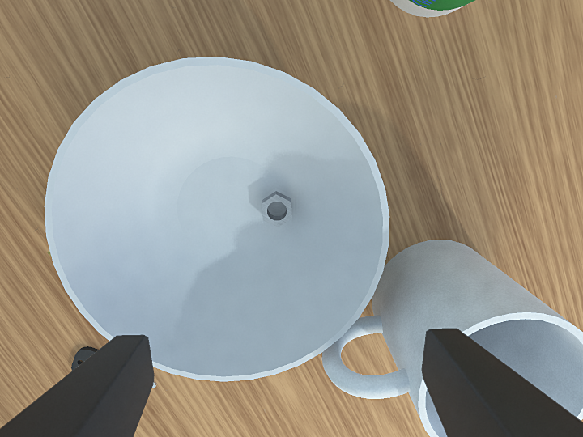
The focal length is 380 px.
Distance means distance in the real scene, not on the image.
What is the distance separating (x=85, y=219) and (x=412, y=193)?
17.2cm

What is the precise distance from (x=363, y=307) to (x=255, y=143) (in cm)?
10.0

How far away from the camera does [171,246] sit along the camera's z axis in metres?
0.216

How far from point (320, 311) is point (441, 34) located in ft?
0.511

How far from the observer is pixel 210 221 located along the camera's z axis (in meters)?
0.214

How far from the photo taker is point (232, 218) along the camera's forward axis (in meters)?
0.214

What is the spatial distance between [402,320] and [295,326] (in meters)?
0.056

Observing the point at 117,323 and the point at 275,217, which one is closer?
the point at 117,323

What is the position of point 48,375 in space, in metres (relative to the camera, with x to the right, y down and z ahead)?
(-0.157, 0.102, 0.245)

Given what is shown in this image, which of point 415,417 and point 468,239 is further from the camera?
point 415,417

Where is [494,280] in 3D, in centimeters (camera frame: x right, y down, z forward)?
(9.4, 2.9, 17.4)

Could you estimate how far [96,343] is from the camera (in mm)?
239

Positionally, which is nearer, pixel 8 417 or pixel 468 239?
pixel 468 239

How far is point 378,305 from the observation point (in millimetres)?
221

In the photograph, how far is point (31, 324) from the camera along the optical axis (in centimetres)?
23.4

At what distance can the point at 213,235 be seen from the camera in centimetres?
21.6

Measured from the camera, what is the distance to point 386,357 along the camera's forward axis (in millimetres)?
249
